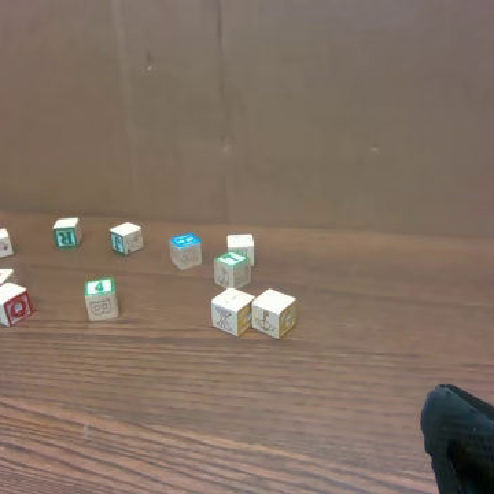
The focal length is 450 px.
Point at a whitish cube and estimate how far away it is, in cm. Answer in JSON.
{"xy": [232, 302], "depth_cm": 40.7}
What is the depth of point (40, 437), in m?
0.318
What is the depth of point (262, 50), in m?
0.540
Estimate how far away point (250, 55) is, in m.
0.546
